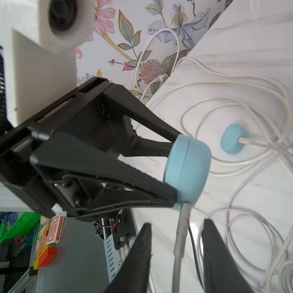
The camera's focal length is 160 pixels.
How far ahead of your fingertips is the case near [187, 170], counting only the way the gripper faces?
0.017 m
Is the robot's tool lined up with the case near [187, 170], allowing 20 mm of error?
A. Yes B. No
B
